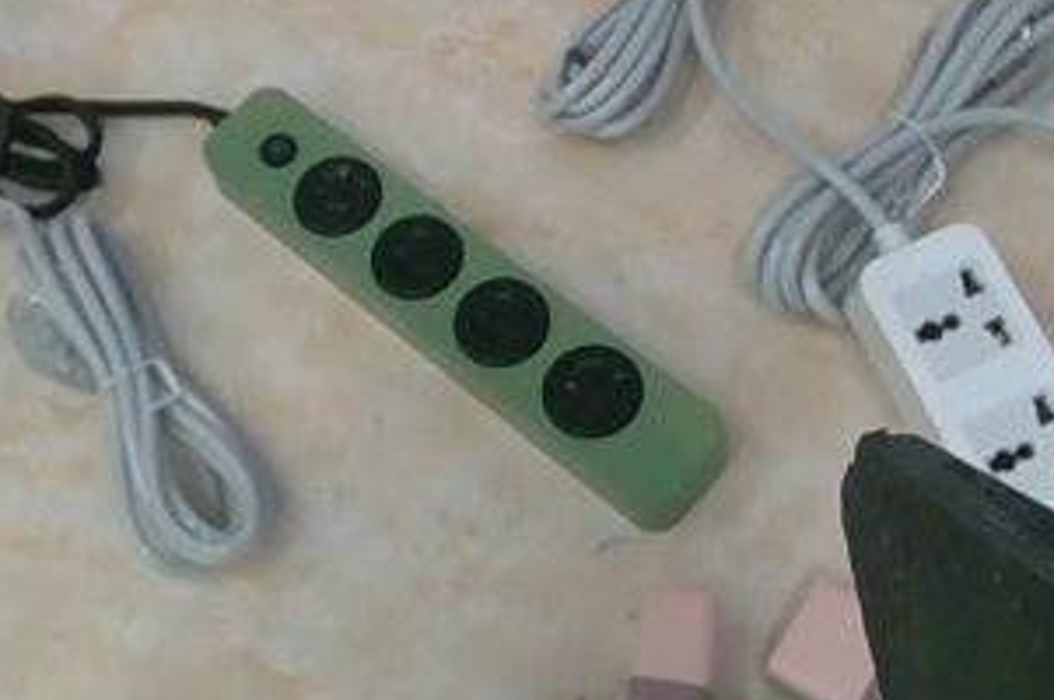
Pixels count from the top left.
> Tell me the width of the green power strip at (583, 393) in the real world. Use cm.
4.9 centimeters
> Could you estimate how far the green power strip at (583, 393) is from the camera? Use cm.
55.8 centimeters
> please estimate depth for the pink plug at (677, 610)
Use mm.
505 millimeters
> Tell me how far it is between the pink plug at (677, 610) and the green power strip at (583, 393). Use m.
0.090 meters
